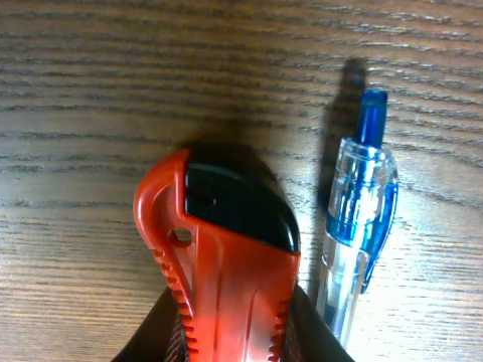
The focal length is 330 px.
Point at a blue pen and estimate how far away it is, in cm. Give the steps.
Location: (361, 209)
Edge pixels: (328, 213), (390, 224)
Apparent span = √((390 - 328)² + (224 - 213)²) = 63 px
Real span ≈ 1.5 cm
Distance = focal length × real span / apparent span = 330 × 1.5 / 63 = 7.9 cm
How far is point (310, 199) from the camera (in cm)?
8.2
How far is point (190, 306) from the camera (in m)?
0.073
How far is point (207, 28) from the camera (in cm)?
6.5
